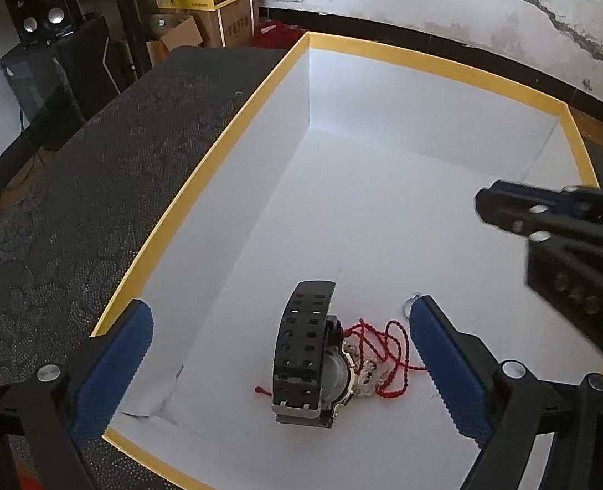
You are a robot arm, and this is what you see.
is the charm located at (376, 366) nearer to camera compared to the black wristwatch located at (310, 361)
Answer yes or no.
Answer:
no
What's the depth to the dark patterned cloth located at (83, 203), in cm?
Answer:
28.3 centimeters
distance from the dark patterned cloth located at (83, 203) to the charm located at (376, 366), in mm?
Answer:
297 millimeters
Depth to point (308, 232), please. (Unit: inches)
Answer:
10.5 inches
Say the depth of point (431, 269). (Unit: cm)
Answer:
25.1 centimeters
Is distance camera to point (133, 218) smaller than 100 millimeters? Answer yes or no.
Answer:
no
